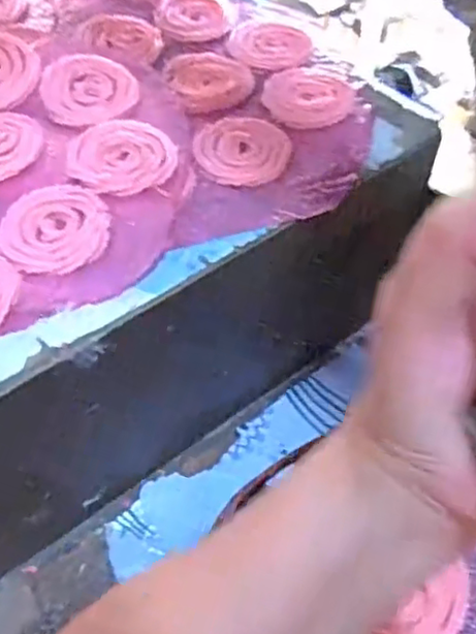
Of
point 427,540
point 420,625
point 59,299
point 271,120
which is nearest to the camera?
point 427,540

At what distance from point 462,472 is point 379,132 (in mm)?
434

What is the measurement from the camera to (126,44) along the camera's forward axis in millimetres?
625

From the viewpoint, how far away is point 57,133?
0.55m

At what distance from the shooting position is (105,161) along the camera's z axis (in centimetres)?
51.7

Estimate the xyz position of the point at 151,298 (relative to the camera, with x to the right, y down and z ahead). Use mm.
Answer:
(-59, -12, 458)

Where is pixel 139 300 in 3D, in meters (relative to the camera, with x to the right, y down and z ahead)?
(-0.067, -0.011, 0.454)

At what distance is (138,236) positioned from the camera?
47.9 centimetres

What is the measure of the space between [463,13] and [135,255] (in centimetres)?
51.0

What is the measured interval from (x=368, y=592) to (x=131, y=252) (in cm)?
31.1

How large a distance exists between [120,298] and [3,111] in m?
0.23

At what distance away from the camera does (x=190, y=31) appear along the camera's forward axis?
2.138ft

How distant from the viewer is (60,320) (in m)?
0.44

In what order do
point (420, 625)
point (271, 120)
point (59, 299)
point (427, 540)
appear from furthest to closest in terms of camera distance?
point (271, 120)
point (59, 299)
point (420, 625)
point (427, 540)

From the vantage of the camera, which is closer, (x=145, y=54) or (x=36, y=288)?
(x=36, y=288)

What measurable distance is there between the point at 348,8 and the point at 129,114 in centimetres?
54.8

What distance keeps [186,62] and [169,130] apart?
0.11 meters

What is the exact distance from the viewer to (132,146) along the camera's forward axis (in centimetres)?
52.9

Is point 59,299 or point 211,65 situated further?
point 211,65

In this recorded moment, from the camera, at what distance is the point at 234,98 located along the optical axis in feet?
1.94

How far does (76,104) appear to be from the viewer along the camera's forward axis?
1.877 feet

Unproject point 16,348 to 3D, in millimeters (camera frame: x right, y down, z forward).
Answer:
(-141, 20, 423)

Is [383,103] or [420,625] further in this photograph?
[383,103]
